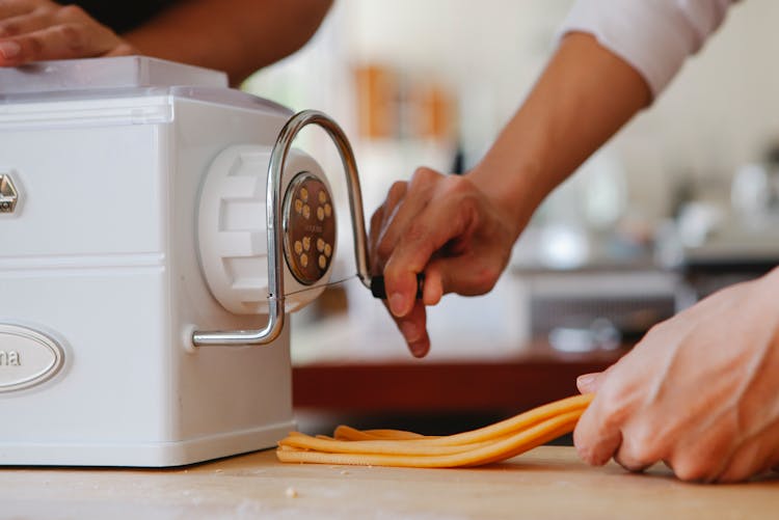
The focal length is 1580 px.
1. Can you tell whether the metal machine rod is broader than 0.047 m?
Yes.
